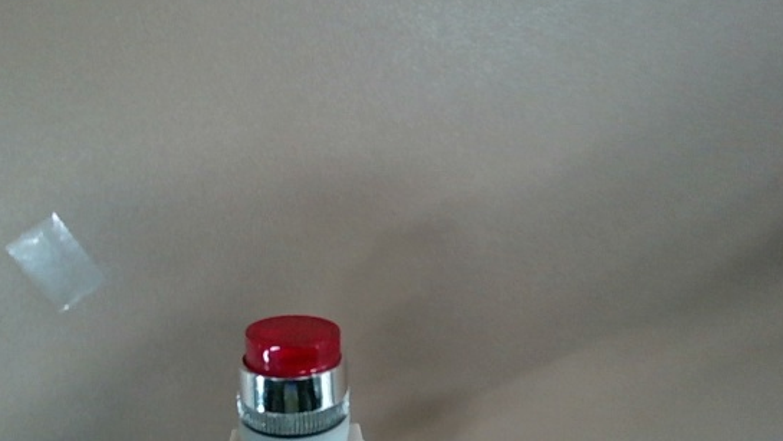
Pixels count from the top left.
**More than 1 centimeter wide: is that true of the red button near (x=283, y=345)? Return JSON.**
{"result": true}

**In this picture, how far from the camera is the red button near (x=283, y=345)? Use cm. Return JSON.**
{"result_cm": 12.8}

